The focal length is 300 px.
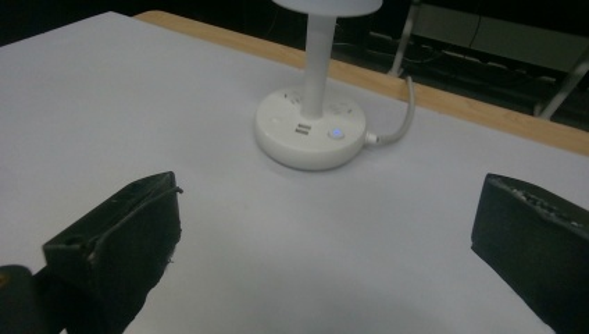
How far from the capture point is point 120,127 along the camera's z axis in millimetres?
331

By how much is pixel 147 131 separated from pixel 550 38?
1.874 metres

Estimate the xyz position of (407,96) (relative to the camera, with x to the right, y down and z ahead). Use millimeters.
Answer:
(168, -103, 445)

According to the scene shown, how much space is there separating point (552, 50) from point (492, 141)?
161.4cm

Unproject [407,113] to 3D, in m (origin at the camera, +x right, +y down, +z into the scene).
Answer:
(0.140, -0.066, 0.372)

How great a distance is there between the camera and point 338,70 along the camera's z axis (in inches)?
19.46

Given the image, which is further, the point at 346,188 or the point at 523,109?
the point at 523,109

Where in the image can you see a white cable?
(410,114)

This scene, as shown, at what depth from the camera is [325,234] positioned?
0.249m

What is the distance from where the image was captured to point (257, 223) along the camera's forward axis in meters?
0.253

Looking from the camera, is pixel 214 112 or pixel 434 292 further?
pixel 214 112

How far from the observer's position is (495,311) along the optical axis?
212 millimetres

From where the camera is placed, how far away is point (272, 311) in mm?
205

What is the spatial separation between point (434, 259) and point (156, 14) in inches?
26.13

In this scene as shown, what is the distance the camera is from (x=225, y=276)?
0.722 feet

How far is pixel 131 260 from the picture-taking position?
65 mm

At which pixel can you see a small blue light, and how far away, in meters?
(336,132), 0.292 meters

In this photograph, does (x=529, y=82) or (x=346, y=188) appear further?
(x=529, y=82)

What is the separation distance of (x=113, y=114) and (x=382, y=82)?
0.377 m
